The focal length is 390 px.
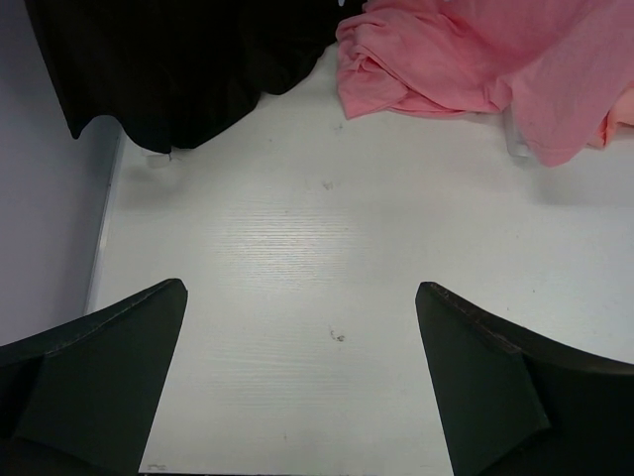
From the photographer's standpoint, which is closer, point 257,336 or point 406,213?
point 257,336

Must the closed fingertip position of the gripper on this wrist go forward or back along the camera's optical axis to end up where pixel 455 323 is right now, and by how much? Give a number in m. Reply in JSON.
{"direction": "back", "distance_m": 0.040}

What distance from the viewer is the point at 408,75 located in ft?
1.655

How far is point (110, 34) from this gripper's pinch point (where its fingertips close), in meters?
0.304

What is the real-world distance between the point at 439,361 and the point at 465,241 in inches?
14.77

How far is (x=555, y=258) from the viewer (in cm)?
45.8

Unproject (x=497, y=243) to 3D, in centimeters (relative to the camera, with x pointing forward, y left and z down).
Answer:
(46.5, -22.3, 0.0)

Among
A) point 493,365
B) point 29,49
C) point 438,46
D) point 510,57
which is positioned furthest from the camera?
point 438,46

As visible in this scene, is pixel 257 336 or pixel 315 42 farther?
pixel 315 42

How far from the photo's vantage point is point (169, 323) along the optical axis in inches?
5.36

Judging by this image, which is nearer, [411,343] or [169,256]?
[411,343]

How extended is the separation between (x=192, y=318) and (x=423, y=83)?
0.419m

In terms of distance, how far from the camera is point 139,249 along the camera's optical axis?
474 mm

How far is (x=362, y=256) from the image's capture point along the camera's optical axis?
464 millimetres

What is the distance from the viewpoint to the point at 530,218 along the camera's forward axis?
47.4cm

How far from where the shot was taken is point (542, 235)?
0.467m

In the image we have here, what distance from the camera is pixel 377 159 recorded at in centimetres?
50.3

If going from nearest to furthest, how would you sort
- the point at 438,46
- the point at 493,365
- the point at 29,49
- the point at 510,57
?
the point at 493,365
the point at 29,49
the point at 510,57
the point at 438,46

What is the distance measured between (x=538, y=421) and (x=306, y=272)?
39.3cm

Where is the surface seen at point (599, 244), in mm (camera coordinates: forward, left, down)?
(462, -347, 1)

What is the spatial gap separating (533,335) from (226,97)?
0.503 metres

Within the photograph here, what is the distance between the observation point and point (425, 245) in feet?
1.530

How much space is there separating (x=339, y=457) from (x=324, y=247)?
22.9 cm

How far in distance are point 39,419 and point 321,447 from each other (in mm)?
383

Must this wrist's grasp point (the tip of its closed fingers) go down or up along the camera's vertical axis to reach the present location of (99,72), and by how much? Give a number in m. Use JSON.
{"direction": "up", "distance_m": 0.167}

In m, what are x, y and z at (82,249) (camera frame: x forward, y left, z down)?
(0.468, 0.281, 0.007)

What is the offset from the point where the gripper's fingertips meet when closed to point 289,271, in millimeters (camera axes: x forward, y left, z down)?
(311, 22, 15)
